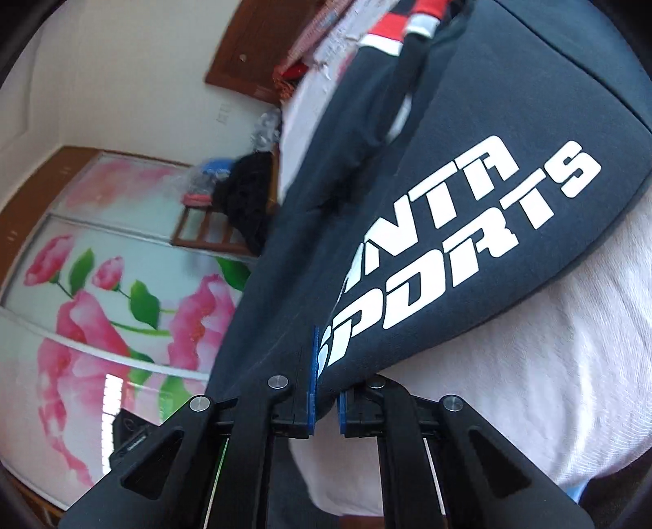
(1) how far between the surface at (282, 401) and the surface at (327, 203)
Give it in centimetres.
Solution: They're about 23.8 cm apart.
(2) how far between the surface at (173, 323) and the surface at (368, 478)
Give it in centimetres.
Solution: They're about 120.8 cm apart.
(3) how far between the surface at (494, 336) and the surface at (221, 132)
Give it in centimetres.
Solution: They're about 211.8 cm apart.
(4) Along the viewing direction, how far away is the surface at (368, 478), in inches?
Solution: Roughly 6.8 in from the viewpoint.
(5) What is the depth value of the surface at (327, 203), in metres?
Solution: Maybe 0.276 m.
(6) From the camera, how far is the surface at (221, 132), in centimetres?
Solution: Its depth is about 164.3 cm.
